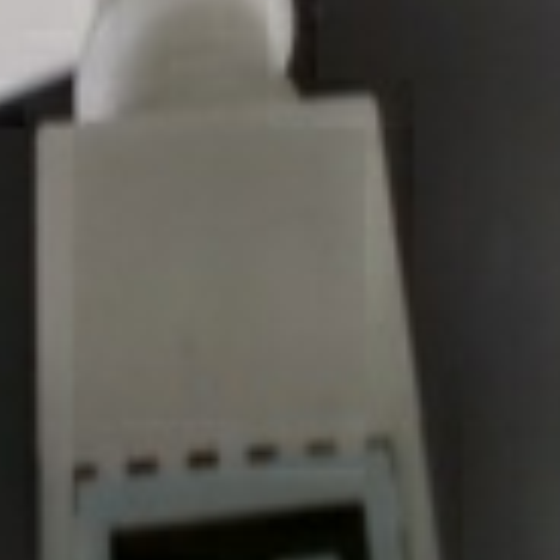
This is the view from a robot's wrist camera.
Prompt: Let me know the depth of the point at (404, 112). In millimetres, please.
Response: The depth is 257 millimetres.

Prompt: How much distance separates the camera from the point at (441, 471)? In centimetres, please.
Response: About 31.3 centimetres from the camera.

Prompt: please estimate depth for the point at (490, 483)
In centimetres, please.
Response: It's roughly 32.0 centimetres from the lens.

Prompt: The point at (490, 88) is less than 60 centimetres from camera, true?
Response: Yes

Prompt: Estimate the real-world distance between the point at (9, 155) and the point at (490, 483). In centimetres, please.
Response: My estimate is 16.8 centimetres.

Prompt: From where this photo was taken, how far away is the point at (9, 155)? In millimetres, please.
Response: It's 237 millimetres away.

